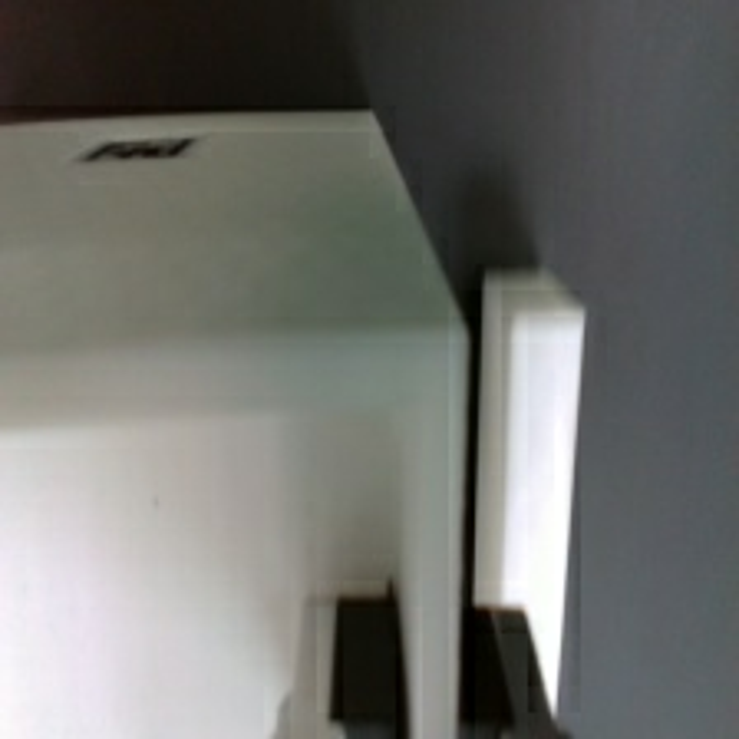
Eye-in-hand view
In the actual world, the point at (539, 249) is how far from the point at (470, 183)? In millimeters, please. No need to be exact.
28 mm
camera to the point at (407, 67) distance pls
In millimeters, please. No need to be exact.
161 mm
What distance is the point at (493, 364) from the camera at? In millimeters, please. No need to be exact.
166 mm
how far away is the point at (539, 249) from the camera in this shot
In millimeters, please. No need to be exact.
175 mm
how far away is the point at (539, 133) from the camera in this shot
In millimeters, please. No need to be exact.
168 mm
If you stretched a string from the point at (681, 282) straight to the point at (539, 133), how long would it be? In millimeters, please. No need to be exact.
61 mm
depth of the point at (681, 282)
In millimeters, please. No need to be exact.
181 mm
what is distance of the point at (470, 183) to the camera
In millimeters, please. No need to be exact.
169 mm
